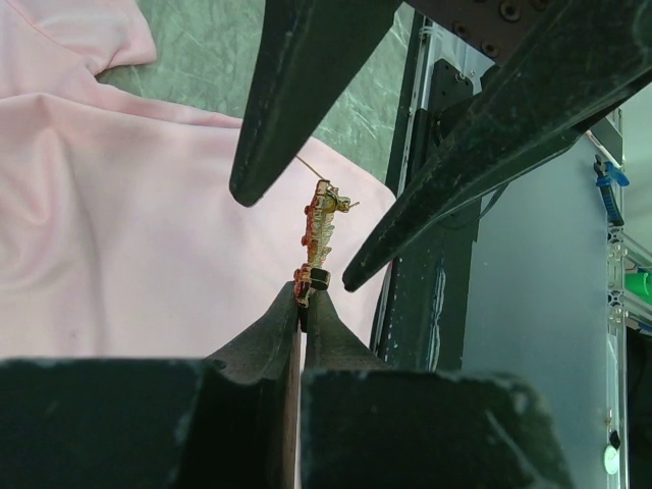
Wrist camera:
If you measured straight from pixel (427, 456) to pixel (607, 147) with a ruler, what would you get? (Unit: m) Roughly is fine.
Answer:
0.95 m
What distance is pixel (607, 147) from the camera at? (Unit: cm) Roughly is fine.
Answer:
77 cm
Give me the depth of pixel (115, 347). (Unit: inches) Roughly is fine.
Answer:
11 in
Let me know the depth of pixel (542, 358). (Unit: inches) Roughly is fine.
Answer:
22 in
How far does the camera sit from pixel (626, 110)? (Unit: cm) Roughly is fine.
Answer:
86 cm
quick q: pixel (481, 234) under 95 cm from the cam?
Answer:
yes
